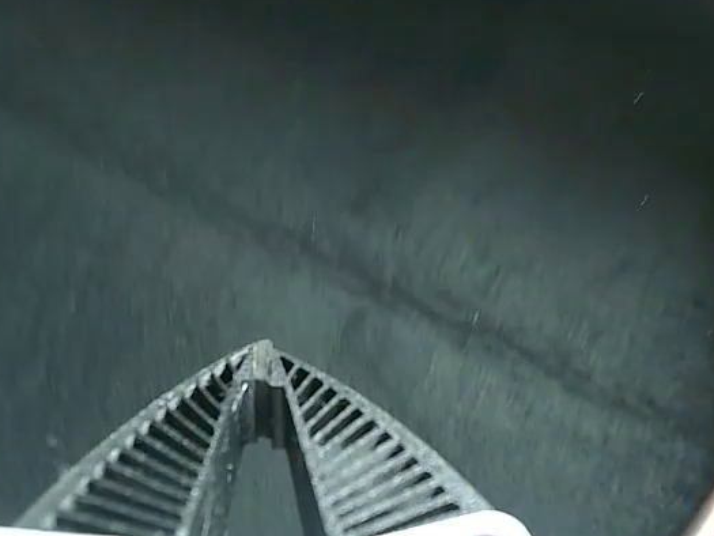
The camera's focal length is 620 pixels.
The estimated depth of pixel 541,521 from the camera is nineteen centimetres.
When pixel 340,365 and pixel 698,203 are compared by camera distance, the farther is pixel 698,203.
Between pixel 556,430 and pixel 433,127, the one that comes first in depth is pixel 556,430.
